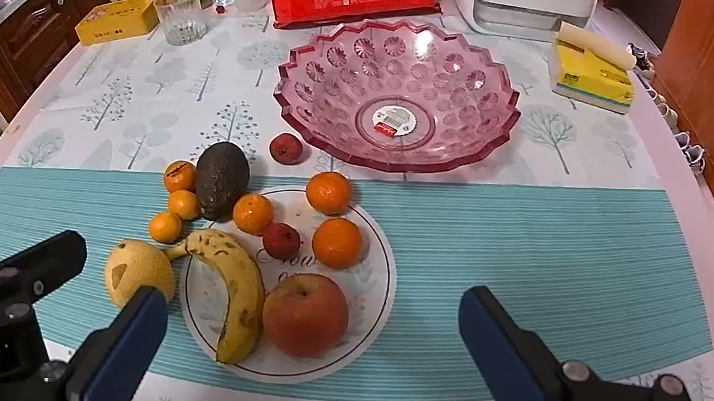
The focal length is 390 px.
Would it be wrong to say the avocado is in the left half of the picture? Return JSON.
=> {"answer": "no"}
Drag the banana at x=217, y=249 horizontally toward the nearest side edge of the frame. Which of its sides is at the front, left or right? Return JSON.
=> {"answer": "left"}
